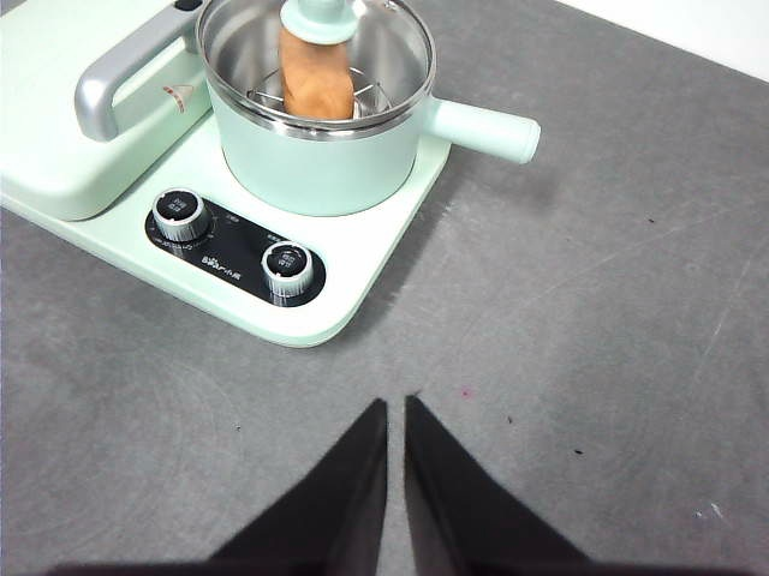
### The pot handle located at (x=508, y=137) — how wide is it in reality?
Somewhere near 1.1 inches.

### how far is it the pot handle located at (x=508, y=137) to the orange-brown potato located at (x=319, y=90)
About 5.3 inches.

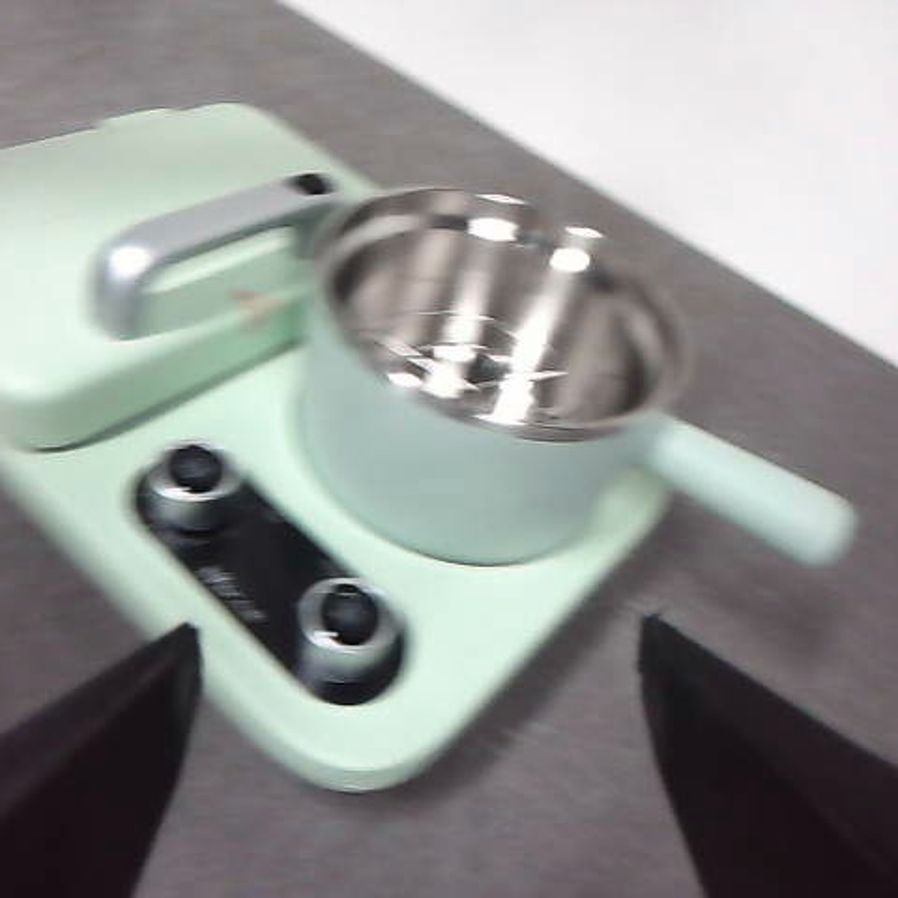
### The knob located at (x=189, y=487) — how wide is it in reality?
Somewhere near 1.3 inches.

